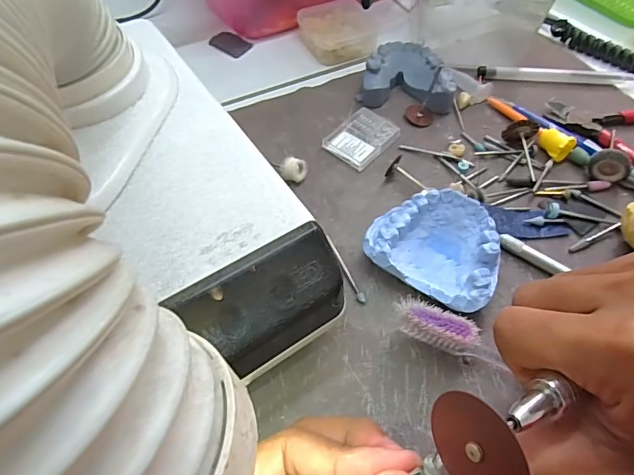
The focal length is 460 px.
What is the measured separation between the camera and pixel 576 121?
12.14 inches

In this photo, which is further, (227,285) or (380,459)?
(227,285)

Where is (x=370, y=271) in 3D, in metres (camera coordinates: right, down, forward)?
(0.030, 0.019, 0.254)

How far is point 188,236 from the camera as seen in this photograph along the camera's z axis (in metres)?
0.187

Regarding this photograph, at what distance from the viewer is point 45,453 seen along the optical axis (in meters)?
0.066

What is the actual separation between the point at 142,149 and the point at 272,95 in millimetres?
148

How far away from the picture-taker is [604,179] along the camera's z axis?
282 millimetres

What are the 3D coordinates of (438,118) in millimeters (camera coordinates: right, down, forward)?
(88, -86, 320)

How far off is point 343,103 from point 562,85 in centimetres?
17.9

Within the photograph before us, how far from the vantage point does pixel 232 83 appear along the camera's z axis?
341mm

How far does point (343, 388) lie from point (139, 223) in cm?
11.7

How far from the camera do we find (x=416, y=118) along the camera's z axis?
1.038 feet

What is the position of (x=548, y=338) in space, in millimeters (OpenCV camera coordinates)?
(75, 33, 144)

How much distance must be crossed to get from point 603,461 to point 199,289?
146 mm

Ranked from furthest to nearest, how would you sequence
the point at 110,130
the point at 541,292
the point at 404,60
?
the point at 404,60
the point at 110,130
the point at 541,292

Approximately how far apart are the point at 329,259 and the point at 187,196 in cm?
6.6

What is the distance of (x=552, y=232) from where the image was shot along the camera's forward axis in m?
0.264

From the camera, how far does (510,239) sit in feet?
0.833

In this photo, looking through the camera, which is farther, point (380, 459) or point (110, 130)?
point (110, 130)

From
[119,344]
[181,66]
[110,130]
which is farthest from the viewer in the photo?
[181,66]

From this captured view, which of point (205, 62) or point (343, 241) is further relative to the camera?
point (205, 62)

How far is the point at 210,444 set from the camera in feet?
0.300

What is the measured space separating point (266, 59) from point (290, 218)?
0.222 metres
